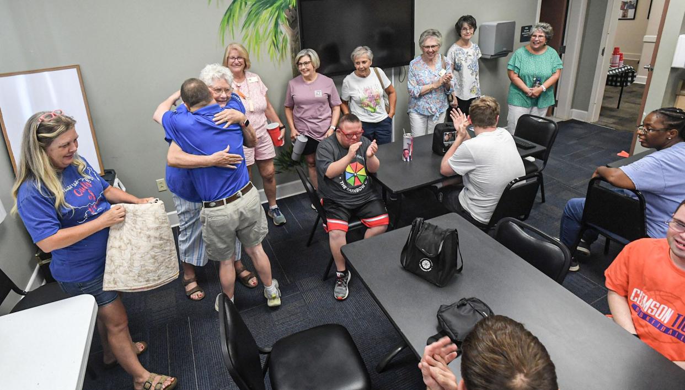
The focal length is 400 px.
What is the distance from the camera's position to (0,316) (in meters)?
1.71

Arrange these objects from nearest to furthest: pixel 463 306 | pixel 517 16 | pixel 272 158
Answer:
pixel 463 306
pixel 272 158
pixel 517 16

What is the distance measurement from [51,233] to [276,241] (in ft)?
6.92

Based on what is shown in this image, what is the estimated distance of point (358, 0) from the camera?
4.12 metres

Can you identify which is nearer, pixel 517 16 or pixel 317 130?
pixel 317 130

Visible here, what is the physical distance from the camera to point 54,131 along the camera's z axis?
1.72 m

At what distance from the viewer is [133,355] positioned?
2178 mm

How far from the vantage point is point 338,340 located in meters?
1.95

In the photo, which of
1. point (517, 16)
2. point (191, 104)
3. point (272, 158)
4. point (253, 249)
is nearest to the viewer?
point (191, 104)

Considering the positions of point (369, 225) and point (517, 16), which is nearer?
point (369, 225)

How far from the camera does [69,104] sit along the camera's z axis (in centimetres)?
333

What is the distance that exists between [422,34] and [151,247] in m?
3.36

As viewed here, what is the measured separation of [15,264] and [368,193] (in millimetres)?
2549

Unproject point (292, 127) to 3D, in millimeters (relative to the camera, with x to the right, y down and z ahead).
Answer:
(-507, -673, 3990)

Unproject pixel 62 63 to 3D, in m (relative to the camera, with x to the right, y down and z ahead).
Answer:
(-2.30, -1.08, 3.26)

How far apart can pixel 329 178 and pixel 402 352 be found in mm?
1277

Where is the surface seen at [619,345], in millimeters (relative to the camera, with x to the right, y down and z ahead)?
(1032, 561, 1483)

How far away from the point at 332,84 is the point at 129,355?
2.86m

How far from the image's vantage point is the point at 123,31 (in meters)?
3.38

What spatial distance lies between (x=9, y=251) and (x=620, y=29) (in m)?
11.1

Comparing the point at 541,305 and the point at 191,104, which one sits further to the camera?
the point at 191,104

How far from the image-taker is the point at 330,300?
2.92 m

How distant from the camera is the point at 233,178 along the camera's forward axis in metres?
2.35
